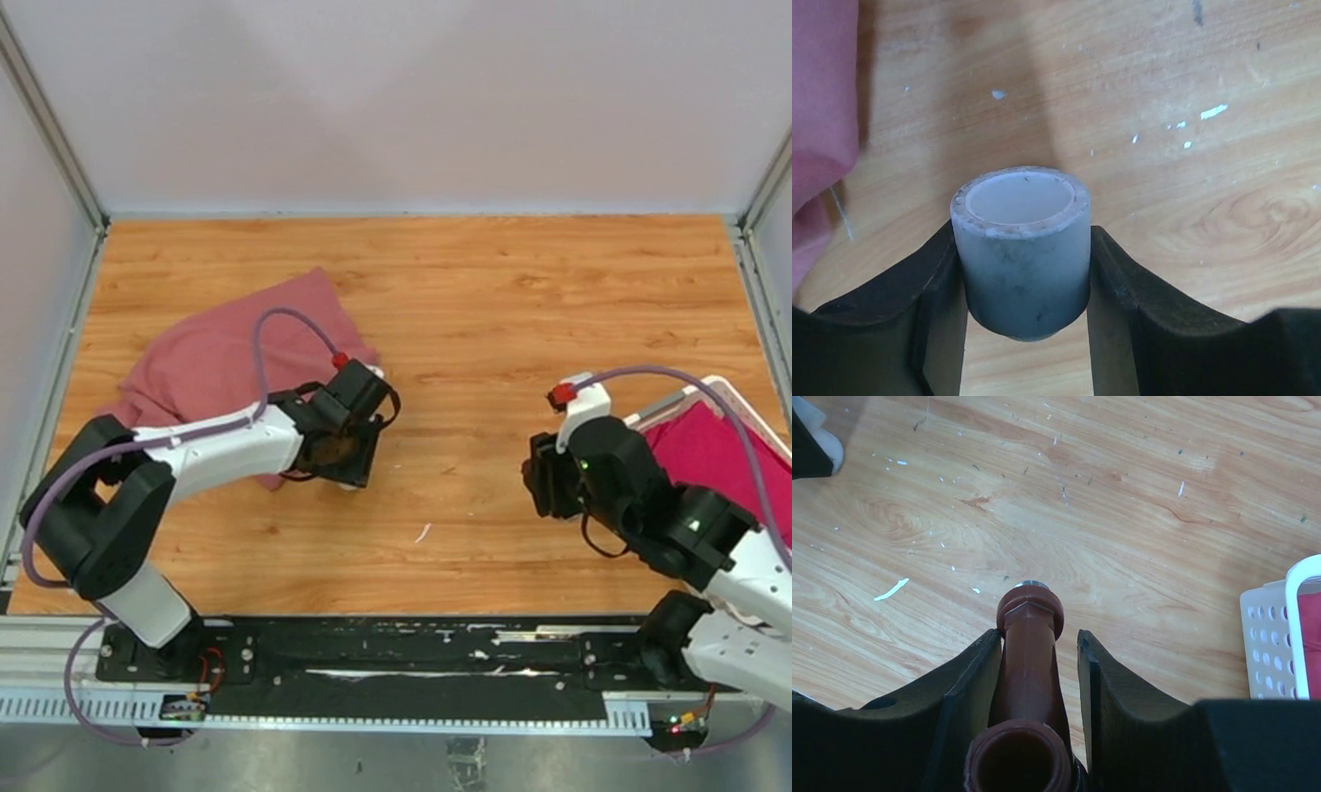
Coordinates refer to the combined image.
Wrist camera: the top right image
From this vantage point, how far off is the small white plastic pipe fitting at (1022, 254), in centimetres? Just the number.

9.7

